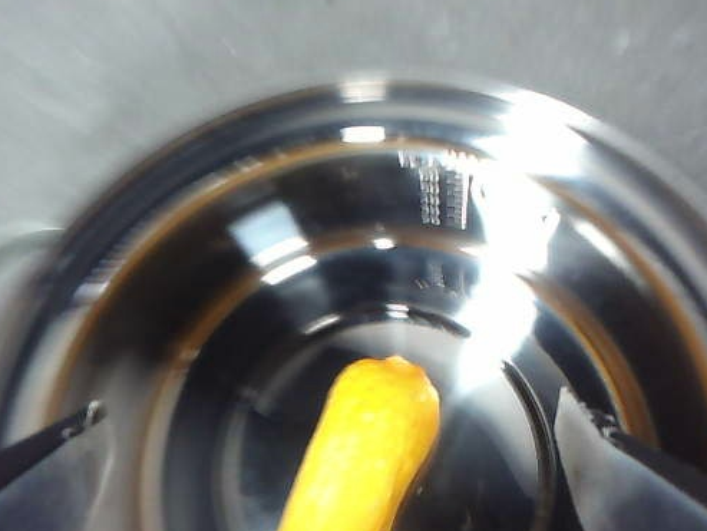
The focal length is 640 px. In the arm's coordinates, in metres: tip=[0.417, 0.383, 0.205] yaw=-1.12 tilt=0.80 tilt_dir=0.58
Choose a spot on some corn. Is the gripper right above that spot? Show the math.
Corn: at (350, 492)
Where the gripper would land: (371, 480)
Error right in the picture ≈ -0.007 m
Error up in the picture ≈ -0.003 m
Picture right, in the arm's axes = (cos(yaw), sin(yaw)) = (cos(-1.12), sin(-1.12)) = (0.436, -0.900)
Picture up, in the arm's axes = (-sin(yaw), cos(yaw)) = (0.900, 0.436)
Move = error right × picture right + error up × picture up = -0.007 × (0.436, -0.900) + (-0.003) × (0.900, 0.436) = (-0.006, 0.005) m
Target = tip + move = (0.417, 0.383) + (-0.006, 0.005) = (0.411, 0.388) m
Length of the move = √((-0.006)² + 0.005²) = 0.008 m
Lined up (within 0.02 m)? 0.008 < 0.02, so yes
